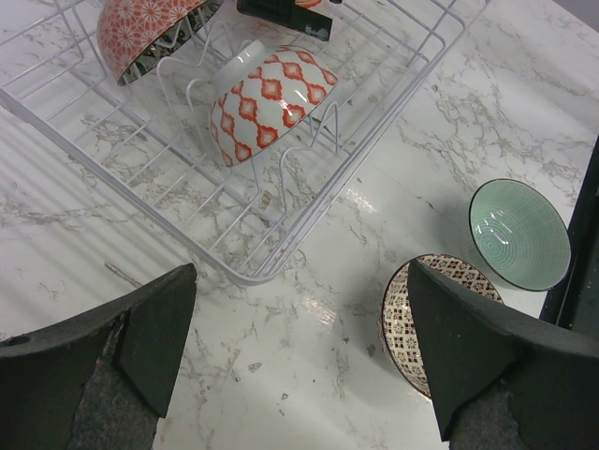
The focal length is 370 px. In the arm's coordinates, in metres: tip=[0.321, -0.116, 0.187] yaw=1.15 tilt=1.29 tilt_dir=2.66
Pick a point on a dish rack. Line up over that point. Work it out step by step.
Dish rack: at (138, 135)
Spot straight below the gripper: (263, 330)
Offset right in the image: about -0.127 m
Offset up in the image: about 0.176 m
Image right, in the arm's axes = (cos(yaw), sin(yaw)) = (cos(1.15), sin(1.15)) = (0.408, 0.913)
Image up, in the arm's axes = (-sin(yaw), cos(yaw)) = (-0.913, 0.408)
Move = offset right * image right + offset up * image up = -0.127 * (0.408, 0.913) + 0.176 * (-0.913, 0.408) = (-0.213, -0.044) m
Target = tip + move = (0.321, -0.116) + (-0.213, -0.044) = (0.108, -0.160) m
Length of the move = sqrt((-0.213)^2 + (-0.044)^2) = 0.217 m
Lined up to begin with (within 0.02 m)? 0.217 >= 0.02, so no
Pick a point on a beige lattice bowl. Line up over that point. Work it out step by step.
Beige lattice bowl: at (398, 332)
Spot straight below the gripper: (263, 330)
Offset right in the image: about 0.120 m
Offset up in the image: about -0.001 m
Image right, in the arm's axes = (cos(yaw), sin(yaw)) = (cos(1.15), sin(1.15)) = (0.408, 0.913)
Image up, in the arm's axes = (-sin(yaw), cos(yaw)) = (-0.913, 0.408)
Move = offset right * image right + offset up * image up = 0.120 * (0.408, 0.913) + (-0.001) * (-0.913, 0.408) = (0.050, 0.109) m
Target = tip + move = (0.321, -0.116) + (0.050, 0.109) = (0.371, -0.007) m
Length of the move = sqrt(0.050^2 + 0.109^2) = 0.120 m
Lined up to begin with (within 0.02 m)? 0.120 >= 0.02, so no
